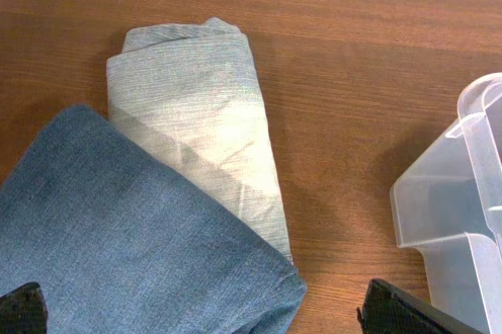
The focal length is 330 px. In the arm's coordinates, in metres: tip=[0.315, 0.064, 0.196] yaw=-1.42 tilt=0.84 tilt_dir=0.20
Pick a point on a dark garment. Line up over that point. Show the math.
Dark garment: pixel (169, 286)
Going straight down, the gripper lands at: (215, 307)
Offset right in the image ~ -0.031 m
Offset up in the image ~ 0.013 m
Image right, in the arm's axes = (cos(yaw), sin(yaw)) = (cos(-1.42), sin(-1.42)) = (0.150, -0.989)
Image up, in the arm's axes = (-sin(yaw), cos(yaw)) = (0.989, 0.150)
Move = offset right * image right + offset up * image up = -0.031 * (0.150, -0.989) + 0.013 * (0.989, 0.150) = (0.008, 0.033) m
Goal = tip + move = (0.315, 0.064) + (0.008, 0.033) = (0.323, 0.097) m
Distance to move = sqrt(0.008**2 + 0.033**2) = 0.034 m
Lined up before moving (within 0.02 m)? 0.034 >= 0.02, so no
